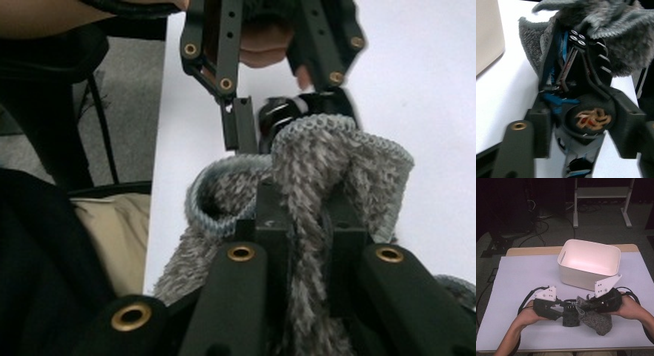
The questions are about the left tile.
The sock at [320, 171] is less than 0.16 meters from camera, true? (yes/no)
Yes
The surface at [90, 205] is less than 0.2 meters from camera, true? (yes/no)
No
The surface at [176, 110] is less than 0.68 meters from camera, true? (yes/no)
Yes
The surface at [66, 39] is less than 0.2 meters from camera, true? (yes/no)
No
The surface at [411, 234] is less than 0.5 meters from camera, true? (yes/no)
Yes
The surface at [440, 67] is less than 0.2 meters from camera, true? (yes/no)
No
